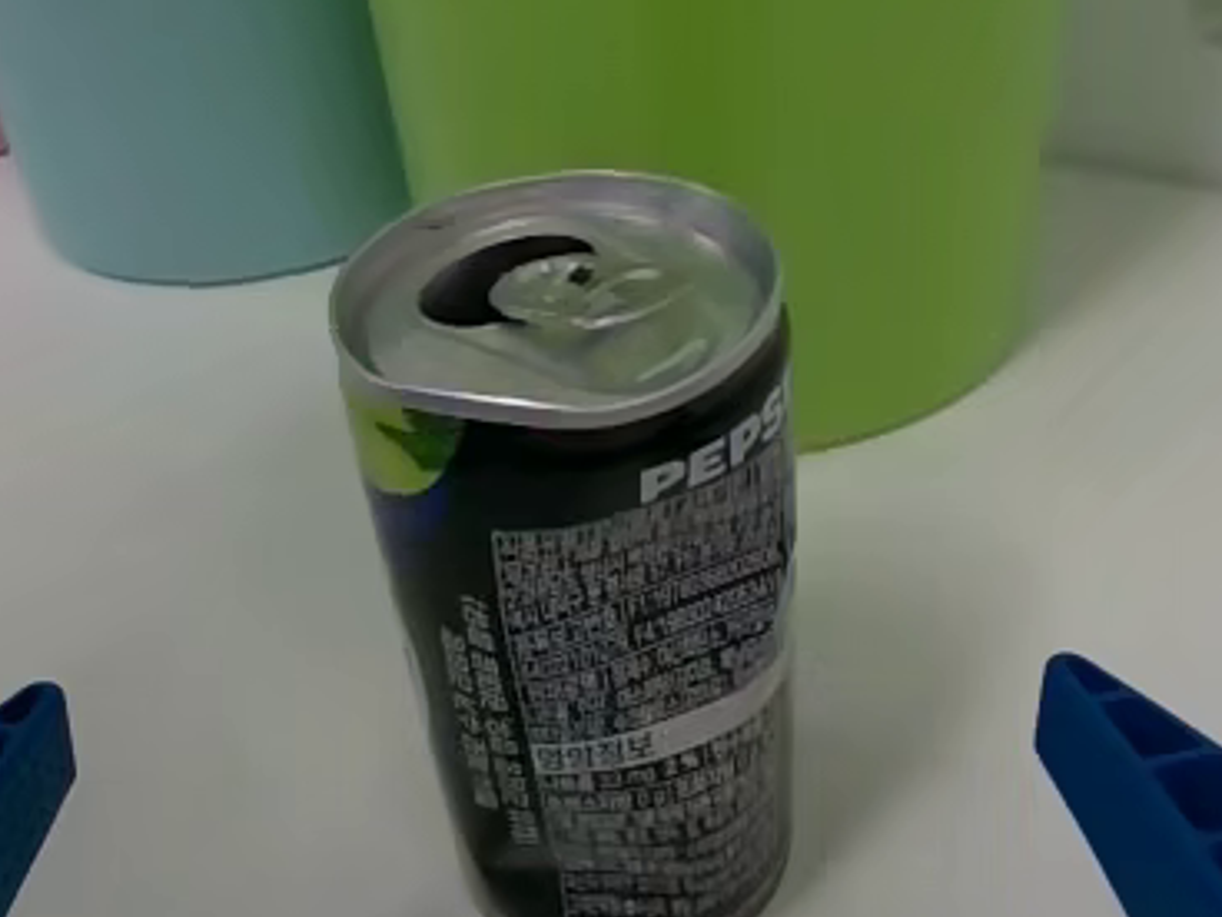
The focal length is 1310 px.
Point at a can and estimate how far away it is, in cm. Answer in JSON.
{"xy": [576, 456], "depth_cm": 13.2}
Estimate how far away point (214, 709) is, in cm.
23.9
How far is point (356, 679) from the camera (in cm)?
24.2
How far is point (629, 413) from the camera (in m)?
0.131
